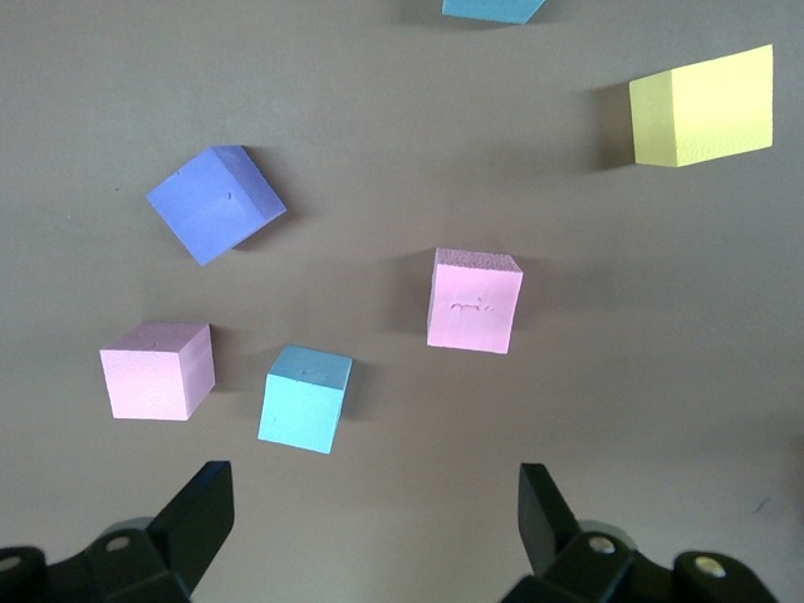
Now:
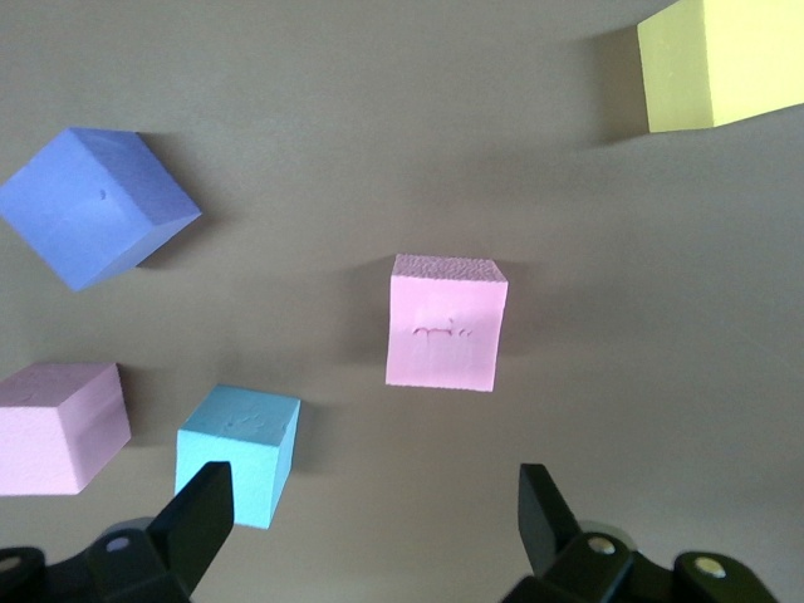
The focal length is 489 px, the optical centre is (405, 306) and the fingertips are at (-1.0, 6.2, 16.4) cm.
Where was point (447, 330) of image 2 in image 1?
[475, 306]
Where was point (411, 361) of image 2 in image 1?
[447, 328]
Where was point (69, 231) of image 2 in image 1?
[202, 221]
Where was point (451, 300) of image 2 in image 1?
[480, 284]
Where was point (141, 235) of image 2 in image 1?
[254, 226]
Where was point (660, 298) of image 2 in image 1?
[638, 290]
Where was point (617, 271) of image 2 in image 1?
[606, 268]
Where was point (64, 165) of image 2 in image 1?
[204, 173]
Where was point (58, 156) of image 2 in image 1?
[201, 166]
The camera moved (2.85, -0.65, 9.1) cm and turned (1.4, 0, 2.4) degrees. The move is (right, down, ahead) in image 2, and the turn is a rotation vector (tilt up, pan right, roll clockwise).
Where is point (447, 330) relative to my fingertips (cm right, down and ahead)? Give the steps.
Same point in image 1: (475, 306)
Lens distortion: small
Without the rotation = (475, 306) rotated by (-1.4, 0, -2.4) degrees = (475, 315)
Shift in x = 475 - 447 = 28 px
Pixels from centre = 475 - 405 = 70 px
Depth = (focal length * move right - pixels from centre * move ahead) / shift = (489 * 2.85 - 70 * 9.1) / 28 = (1393.65 - 637) / 28 = 756.65 / 28 = 27.0 cm
Right of the camera = (x - centre x) * depth / focal length = (447 - 405) * 27.0 / 489 = 2.3 cm
Down from the camera = (y - centre y) * depth / focal length = (330 - 306) * 27.0 / 489 = 1.3 cm
From the fingertips = (right, down, depth) - fingertips = (2.3, 1.3, 27.0) - (-1.0, 6.2, 16.4) = (3.3, -4.9, 10.6) cm
Between the fingers? no
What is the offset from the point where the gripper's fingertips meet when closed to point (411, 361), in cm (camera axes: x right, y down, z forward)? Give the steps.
Same point in image 1: (447, 328)
Lens distortion: small
Without the rotation = (447, 328) rotated by (-1.4, 0, -2.4) degrees = (448, 338)
Shift in x = 448 - 411 = 37 px
Pixels from centre = 448 - 405 = 43 px
Depth = (focal length * move right - pixels from centre * move ahead) / shift = (489 * 2.85 - 43 * 9.1) / 37 = (1393.65 - 391.3) / 37 = 1002.35 / 37 = 27.1 cm
Right of the camera = (x - centre x) * depth / focal length = (411 - 405) * 27.1 / 489 = 0.3 cm
Down from the camera = (y - centre y) * depth / focal length = (361 - 306) * 27.1 / 489 = 3.0 cm
From the fingertips = (right, down, depth) - fingertips = (0.3, 3.0, 27.1) - (-1.0, 6.2, 16.4) = (1.3, -3.2, 10.7) cm
Between the fingers? no
